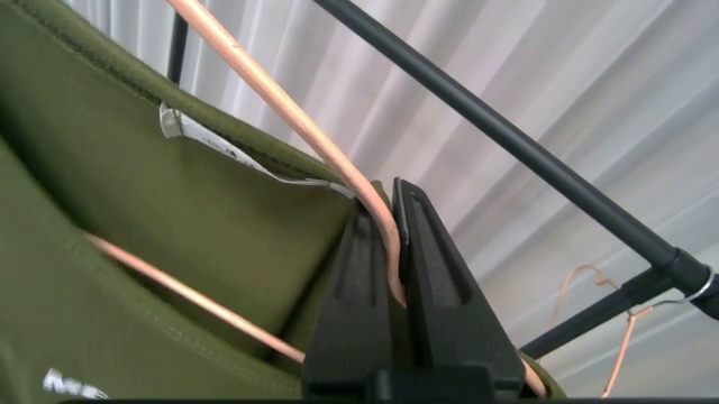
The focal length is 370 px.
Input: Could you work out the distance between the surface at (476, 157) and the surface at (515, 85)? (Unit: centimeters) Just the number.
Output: 23.6
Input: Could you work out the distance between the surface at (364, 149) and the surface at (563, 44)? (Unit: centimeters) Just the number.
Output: 69.0
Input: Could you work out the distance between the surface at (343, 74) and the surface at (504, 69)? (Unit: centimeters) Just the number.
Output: 55.1
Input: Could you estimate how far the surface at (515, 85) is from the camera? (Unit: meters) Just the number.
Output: 1.016
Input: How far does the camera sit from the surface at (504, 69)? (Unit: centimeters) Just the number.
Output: 100.8
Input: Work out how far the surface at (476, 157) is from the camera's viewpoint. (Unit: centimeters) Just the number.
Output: 115.0
